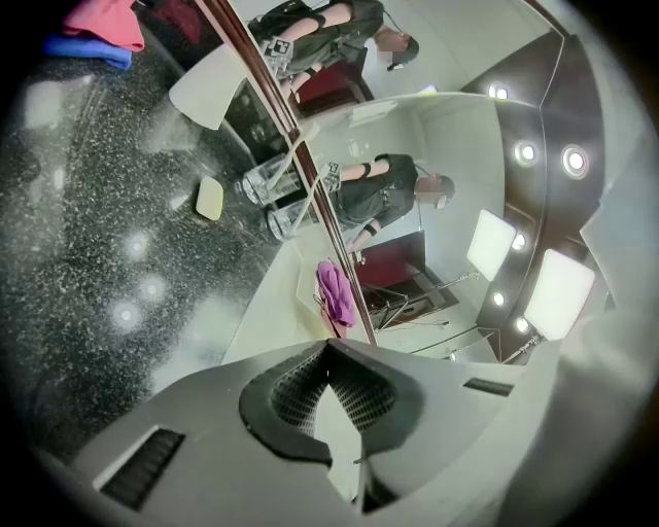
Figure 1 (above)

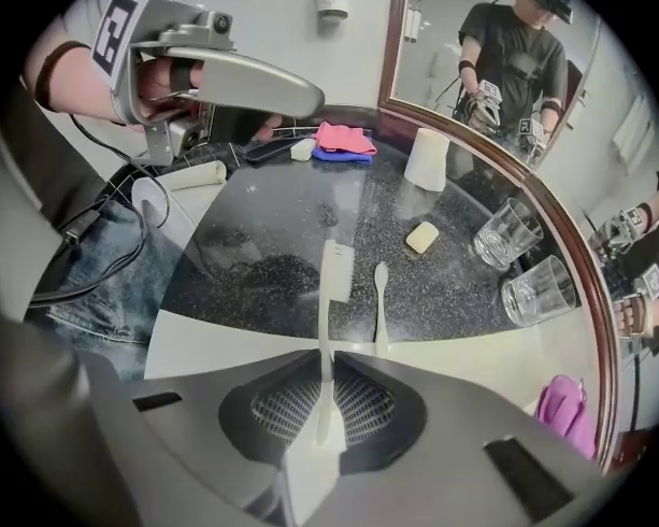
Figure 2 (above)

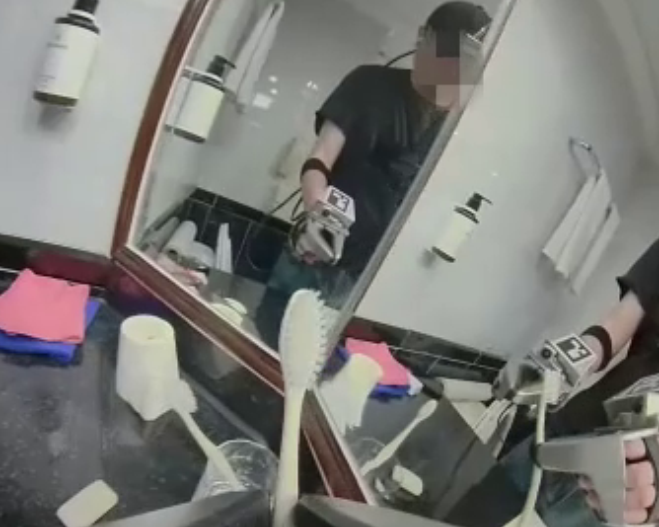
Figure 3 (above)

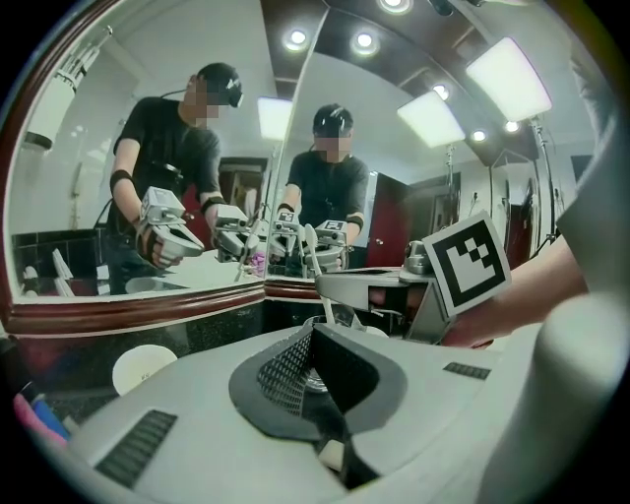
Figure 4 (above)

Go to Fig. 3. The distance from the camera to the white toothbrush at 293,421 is 11.5 cm.
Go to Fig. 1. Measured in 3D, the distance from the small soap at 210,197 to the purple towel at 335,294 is 30.8 cm.
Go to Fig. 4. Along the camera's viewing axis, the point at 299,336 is 8.8 cm out.
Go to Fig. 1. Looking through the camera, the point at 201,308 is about 12.4 cm away.
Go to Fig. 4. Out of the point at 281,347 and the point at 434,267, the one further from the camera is the point at 434,267.
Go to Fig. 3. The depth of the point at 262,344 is 34.6 cm.
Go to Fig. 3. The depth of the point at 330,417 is 27.6 cm.
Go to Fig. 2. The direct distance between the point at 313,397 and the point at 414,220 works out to 27.2 cm.
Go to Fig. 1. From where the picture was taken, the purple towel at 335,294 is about 36.4 cm away.
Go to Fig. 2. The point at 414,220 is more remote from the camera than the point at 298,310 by 7.2 cm.
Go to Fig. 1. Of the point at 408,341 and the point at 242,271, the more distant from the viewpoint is the point at 408,341.
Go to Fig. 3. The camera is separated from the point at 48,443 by 19.3 cm.
